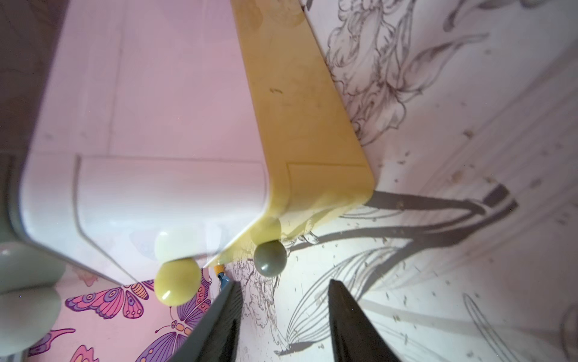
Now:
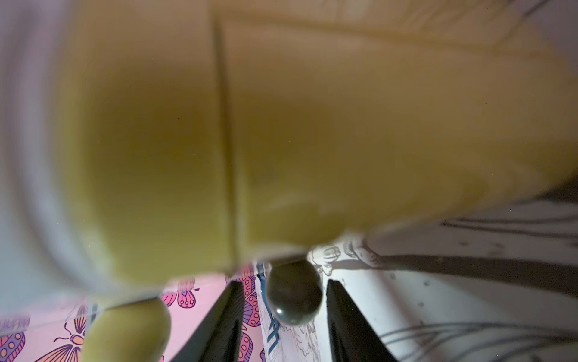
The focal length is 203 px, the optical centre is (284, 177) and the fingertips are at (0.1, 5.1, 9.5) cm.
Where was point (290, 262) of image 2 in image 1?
[271, 239]
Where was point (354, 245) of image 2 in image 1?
[304, 233]
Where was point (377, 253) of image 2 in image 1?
[316, 235]
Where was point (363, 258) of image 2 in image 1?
[309, 240]
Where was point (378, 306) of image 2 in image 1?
[315, 265]
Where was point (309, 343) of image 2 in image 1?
[268, 315]
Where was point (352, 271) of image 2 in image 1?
[302, 249]
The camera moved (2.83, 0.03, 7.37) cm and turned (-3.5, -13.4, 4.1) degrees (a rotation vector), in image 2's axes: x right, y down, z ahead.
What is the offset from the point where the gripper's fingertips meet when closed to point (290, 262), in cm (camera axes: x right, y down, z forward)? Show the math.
Same point in image 1: (271, 239)
Lens distortion: small, but non-square pixels can throw off triangulation
Depth by eye ≈ 9.0 cm
Right of the camera ≈ 0.2 cm
Down from the camera ≈ 3.5 cm
Offset = (right, down, depth) - fingertips = (0.2, 3.5, 9.0) - (0.1, 5.1, 9.5) = (0.1, -1.6, -0.5) cm
Between the fingers? maybe
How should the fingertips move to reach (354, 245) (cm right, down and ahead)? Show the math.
Same point in image 1: (304, 233)
Lens distortion: small
Corrected for the turn = (304, 233) rotated by (3.5, 13.4, -4.1) degrees = (357, 219)
Disparity in y = 219 - 245 = -26 px
Pixels from centre = 219 - 177 = 42 px
Depth = (focal length * move down - pixels from centre * move ahead) / disparity = (203 * 0.03 - 42 * 7.37) / (-26) = (6.09 - 309.54) / (-26) = -303.45 / (-26) = 11.7 cm
Right of the camera ≈ 4.0 cm
Down from the camera ≈ 3.6 cm
Offset = (right, down, depth) - fingertips = (4.0, 3.6, 11.7) - (0.1, 5.1, 9.5) = (3.9, -1.5, 2.2) cm
Between the fingers? no
